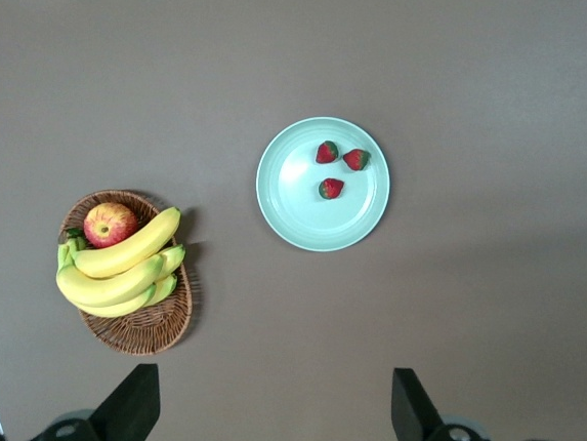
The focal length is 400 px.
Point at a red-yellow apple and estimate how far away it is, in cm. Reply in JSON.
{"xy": [110, 223], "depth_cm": 59.3}
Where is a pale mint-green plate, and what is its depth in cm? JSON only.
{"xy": [317, 225], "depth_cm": 62.3}
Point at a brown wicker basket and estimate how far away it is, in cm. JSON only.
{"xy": [149, 330], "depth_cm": 67.8}
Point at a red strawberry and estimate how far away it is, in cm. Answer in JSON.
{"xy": [331, 187], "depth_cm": 58.6}
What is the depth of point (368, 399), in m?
0.666
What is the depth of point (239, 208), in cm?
63.8
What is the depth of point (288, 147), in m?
0.606
